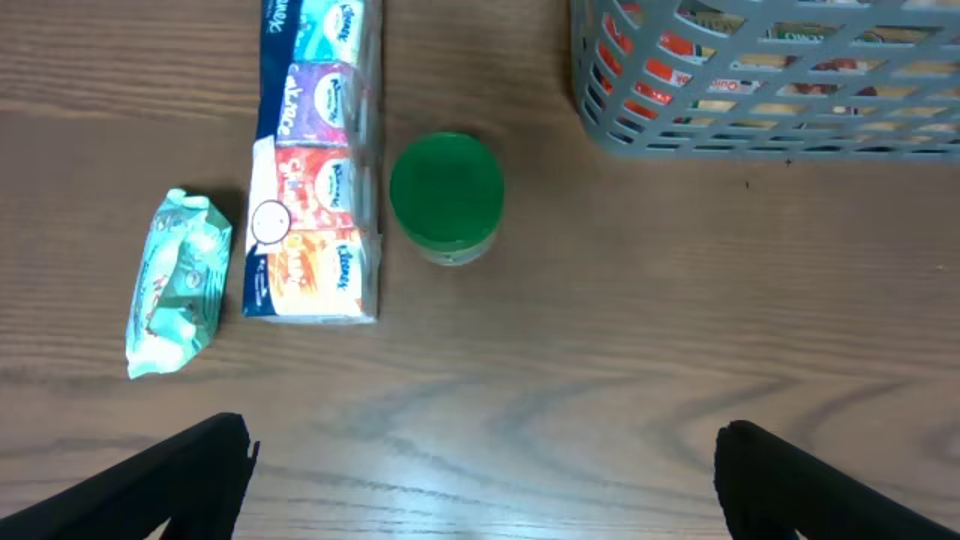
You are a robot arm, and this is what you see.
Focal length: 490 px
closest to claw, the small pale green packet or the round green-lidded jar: the round green-lidded jar
